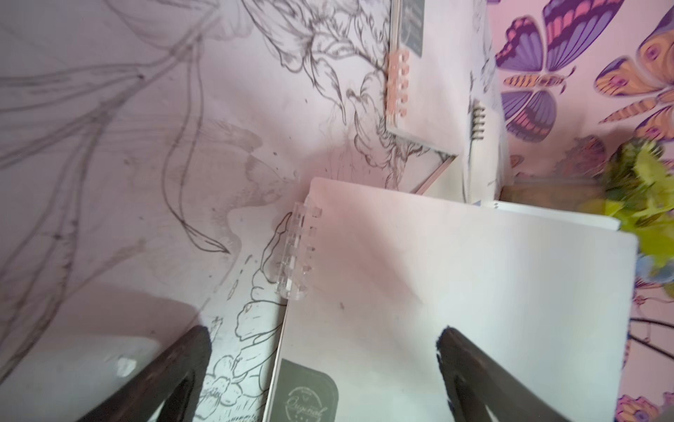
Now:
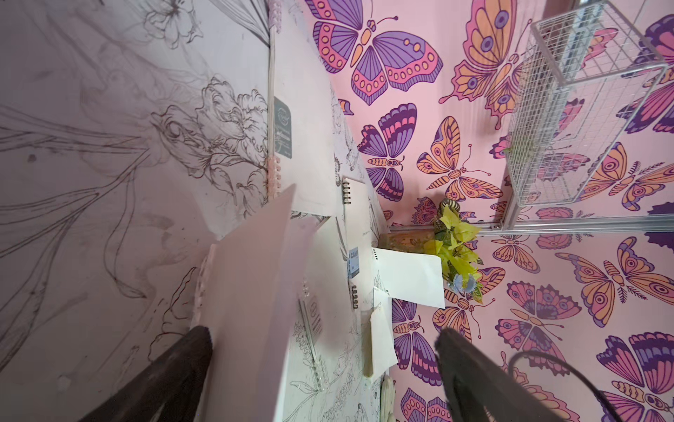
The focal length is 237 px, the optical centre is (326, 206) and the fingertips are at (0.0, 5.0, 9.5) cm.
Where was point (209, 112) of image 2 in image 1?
out of view
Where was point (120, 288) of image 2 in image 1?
[192, 237]
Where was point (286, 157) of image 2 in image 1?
[415, 53]
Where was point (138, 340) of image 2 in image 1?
[221, 310]
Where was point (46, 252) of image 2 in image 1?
[70, 172]
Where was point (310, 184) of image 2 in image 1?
[439, 104]
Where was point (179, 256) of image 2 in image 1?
[270, 195]
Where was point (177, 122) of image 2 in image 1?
out of view
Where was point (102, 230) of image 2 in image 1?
[156, 142]
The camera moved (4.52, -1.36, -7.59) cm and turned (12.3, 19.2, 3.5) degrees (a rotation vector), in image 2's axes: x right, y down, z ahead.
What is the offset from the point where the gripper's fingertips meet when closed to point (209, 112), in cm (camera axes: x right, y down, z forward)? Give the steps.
Match in image 1: out of view, so can't triangulate
Depth ~ 20.8 cm
Right of the camera ~ -10.3 cm
Down from the camera ~ -7.8 cm
Offset = (right, down, depth) - fingertips = (-10.3, -7.8, 20.8) - (0.0, 5.0, 9.5) = (-10.3, -12.8, 11.3) cm
Between the fingers? no
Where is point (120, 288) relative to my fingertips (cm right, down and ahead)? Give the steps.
Match in image 1: (192, 237)
Lens distortion: small
With the camera's turn undone = (192, 237) rotated by (-12.3, -19.2, -3.5) degrees = (45, 327)
Disparity in x = 45 - 120 = -75 px
Pixels from centre = 45 - 326 = -281 px
Depth = (focal length * move right - pixels from centre * move ahead) / disparity = (237 * 4.52 - (-281) * (-7.59)) / (-75) = (1071.24 - 2132.79) / (-75) = -1061.55 / (-75) = 14.2 cm
Right of the camera ~ -12.3 cm
Down from the camera ~ 4.6 cm
Offset = (right, down, depth) - fingertips = (-12.3, 4.6, 14.2) - (0.0, 5.0, 9.5) = (-12.3, -0.4, 4.7) cm
Between the fingers? no
